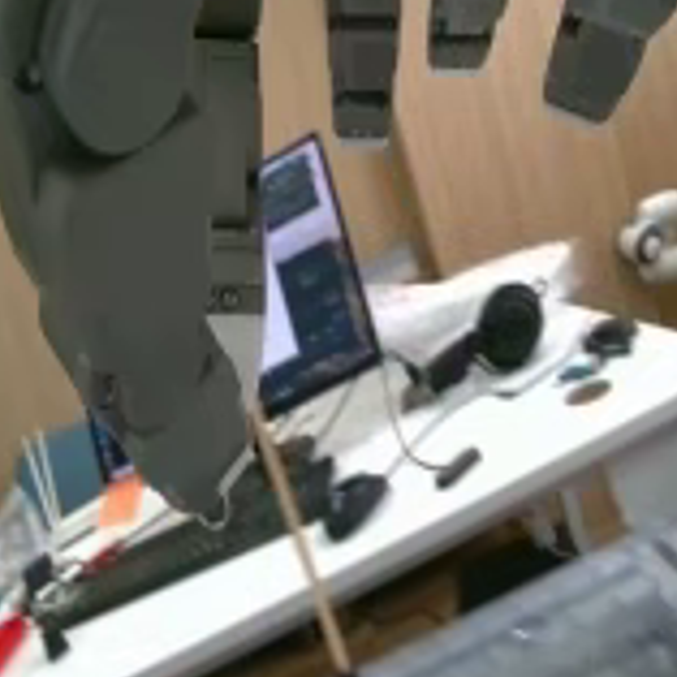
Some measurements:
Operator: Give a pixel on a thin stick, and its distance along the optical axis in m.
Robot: <312, 584>, 0.3 m
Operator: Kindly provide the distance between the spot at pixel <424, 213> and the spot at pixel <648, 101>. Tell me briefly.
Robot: I'd say 1.1 m.
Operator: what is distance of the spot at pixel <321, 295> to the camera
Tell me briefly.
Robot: Somewhere near 1.0 m.
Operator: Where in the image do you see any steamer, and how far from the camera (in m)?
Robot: I can't see the steamer here.
